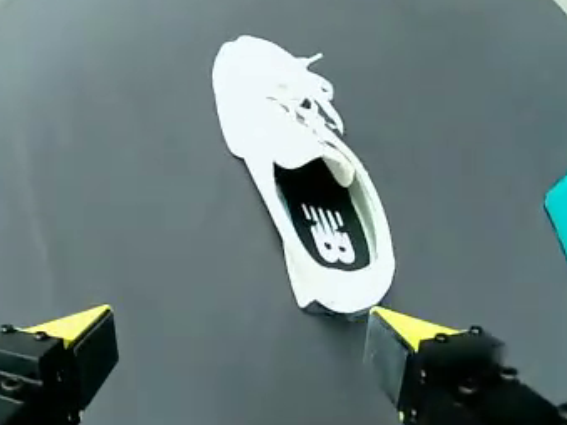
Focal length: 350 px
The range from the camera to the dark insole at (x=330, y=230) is 30 cm.
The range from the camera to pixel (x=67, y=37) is 44 cm.
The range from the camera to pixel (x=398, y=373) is 9 cm.
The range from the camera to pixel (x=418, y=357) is 8 cm.
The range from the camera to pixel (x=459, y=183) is 33 cm.
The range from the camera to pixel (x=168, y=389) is 31 cm.
